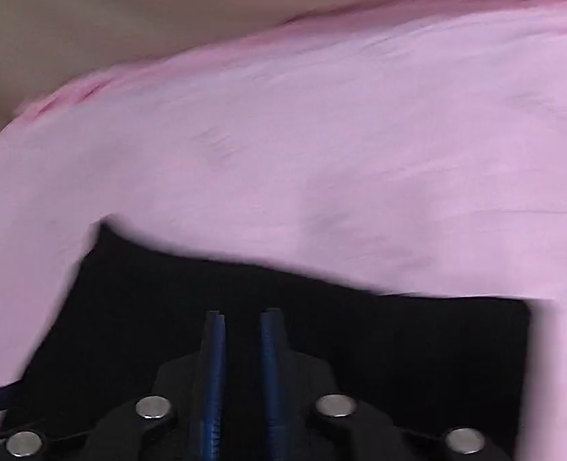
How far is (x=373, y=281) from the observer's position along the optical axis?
27.4 centimetres

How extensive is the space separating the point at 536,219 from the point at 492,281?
61 millimetres

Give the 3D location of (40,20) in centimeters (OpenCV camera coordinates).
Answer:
(-40.1, -35.6, 55.6)

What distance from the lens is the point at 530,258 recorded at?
238mm

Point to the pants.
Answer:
(411, 347)

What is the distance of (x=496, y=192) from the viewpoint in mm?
282

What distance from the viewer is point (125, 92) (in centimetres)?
66.3

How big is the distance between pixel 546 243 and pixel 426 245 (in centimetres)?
8.5

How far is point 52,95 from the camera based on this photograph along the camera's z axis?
745mm

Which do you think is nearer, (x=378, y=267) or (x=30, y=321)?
(x=378, y=267)

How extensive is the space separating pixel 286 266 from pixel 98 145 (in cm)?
40.4

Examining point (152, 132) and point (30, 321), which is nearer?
point (30, 321)

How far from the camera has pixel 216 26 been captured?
54.6 centimetres

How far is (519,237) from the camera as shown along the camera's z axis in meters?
0.251

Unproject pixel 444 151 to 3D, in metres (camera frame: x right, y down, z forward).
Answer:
(0.134, -0.065, 0.328)

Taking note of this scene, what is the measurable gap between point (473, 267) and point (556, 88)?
0.219m

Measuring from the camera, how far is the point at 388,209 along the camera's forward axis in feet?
1.024

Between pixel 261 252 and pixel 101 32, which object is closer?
pixel 261 252
